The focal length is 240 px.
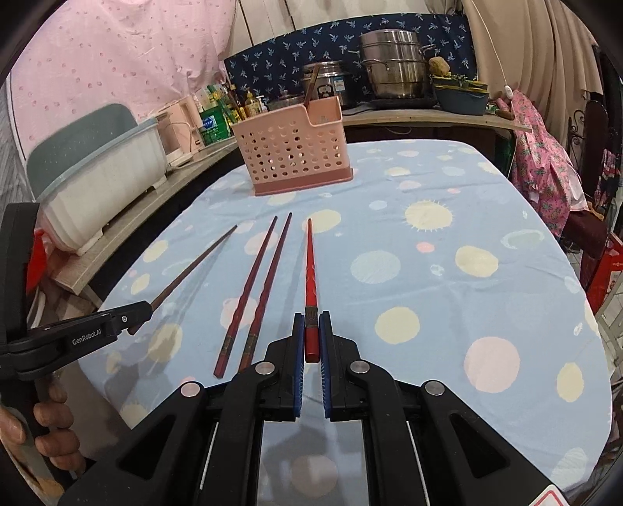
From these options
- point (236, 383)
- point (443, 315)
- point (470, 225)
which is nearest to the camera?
point (236, 383)

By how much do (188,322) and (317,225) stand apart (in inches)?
7.69

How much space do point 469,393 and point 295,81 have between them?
4.987ft

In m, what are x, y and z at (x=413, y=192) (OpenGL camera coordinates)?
(0.145, 0.100, -0.317)

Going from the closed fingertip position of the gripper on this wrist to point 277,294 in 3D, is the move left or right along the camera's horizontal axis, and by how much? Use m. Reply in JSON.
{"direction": "left", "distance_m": 0.035}

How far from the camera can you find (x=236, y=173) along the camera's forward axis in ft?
2.00

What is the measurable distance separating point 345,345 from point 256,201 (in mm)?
373

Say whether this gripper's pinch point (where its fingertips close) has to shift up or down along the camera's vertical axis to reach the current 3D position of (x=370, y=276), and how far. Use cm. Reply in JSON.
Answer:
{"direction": "up", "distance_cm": 2.3}

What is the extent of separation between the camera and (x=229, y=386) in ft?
0.20

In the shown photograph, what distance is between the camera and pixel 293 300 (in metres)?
0.22

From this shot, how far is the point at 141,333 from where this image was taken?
0.762ft

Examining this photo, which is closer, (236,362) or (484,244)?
(236,362)

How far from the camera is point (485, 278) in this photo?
0.18 metres

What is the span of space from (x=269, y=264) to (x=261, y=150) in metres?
0.22

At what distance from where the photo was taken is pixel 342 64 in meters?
0.83

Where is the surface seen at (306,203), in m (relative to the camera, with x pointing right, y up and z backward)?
(-0.010, 0.087, -0.358)

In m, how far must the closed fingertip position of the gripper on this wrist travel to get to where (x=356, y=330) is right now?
0.07

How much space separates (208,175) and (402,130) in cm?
69.0

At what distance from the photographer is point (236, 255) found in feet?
0.99

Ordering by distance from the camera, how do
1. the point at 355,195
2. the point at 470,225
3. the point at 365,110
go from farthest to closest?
the point at 365,110, the point at 355,195, the point at 470,225

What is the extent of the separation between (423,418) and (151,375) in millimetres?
246

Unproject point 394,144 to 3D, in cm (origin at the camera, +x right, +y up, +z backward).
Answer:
(19.6, 28.1, -50.9)

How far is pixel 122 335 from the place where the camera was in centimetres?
23.6

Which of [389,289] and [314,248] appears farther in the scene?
[314,248]

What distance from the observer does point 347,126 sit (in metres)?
0.77

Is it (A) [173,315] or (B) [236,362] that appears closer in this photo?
(B) [236,362]

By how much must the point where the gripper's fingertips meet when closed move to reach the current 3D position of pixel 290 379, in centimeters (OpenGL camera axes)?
(-0.8, -0.1, 6.0)
